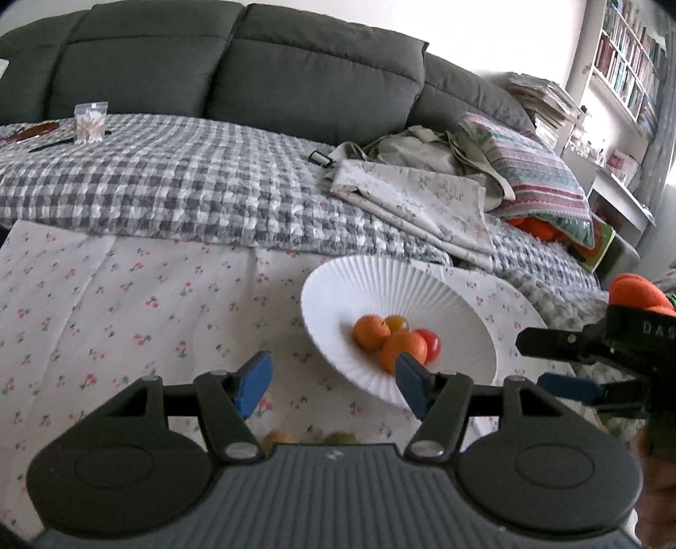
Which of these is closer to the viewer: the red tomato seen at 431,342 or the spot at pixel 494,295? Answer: the red tomato seen at 431,342
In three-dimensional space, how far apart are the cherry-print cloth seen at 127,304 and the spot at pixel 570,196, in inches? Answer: ~35.2 inches
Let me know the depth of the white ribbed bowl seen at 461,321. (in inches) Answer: ~13.8 inches
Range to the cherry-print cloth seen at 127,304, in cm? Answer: ~27.0 centimetres
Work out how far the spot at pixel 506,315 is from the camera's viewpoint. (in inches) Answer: ~16.3 inches
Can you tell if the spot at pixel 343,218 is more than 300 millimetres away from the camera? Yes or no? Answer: yes
